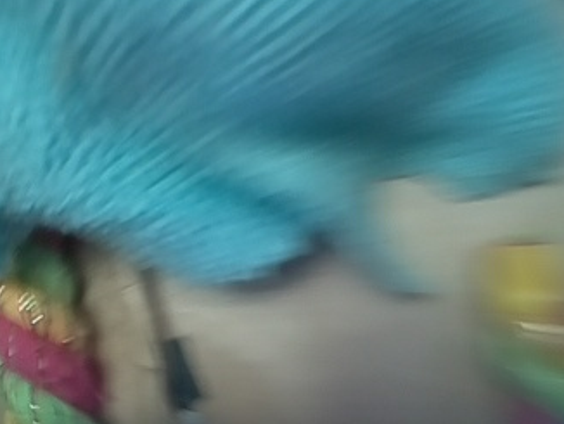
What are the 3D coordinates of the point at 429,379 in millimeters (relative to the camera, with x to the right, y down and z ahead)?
(28, 31, 103)

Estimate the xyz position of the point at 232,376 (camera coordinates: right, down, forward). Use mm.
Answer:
(-10, 32, 108)

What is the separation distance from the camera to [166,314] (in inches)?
4.35

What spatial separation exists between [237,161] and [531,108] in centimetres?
4.9

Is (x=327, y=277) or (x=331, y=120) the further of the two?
(x=327, y=277)

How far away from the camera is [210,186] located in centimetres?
7.7

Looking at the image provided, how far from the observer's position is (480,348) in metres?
0.102

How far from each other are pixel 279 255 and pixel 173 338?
0.114 ft

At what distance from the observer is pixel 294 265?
10.9cm

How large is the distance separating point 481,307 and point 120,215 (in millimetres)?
66

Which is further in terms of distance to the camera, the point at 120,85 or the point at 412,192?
the point at 412,192

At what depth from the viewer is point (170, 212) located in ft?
0.254

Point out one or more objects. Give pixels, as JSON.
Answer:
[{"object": "rope", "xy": [40, 346]}]

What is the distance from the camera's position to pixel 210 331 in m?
0.110

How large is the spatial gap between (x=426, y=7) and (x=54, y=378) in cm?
8.2

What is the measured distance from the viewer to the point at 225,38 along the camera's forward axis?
0.061 metres

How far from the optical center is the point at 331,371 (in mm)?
106
